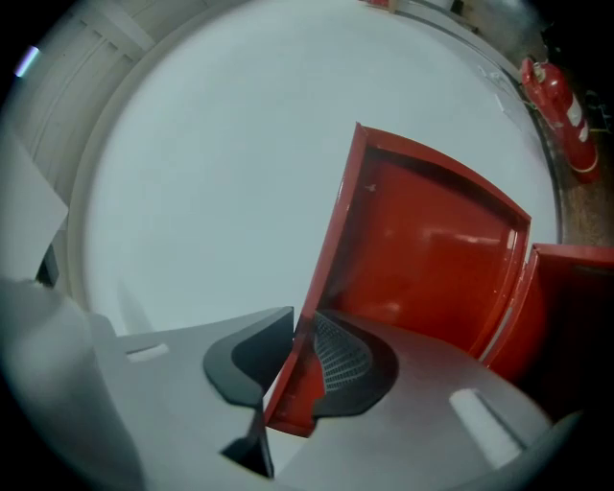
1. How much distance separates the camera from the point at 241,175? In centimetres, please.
16.6 centimetres
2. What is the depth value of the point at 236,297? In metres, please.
0.175 metres
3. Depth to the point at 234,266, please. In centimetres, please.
17.3 centimetres
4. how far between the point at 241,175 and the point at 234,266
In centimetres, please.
11.6 centimetres
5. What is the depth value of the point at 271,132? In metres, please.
0.156 metres
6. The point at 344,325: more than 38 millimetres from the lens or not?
yes
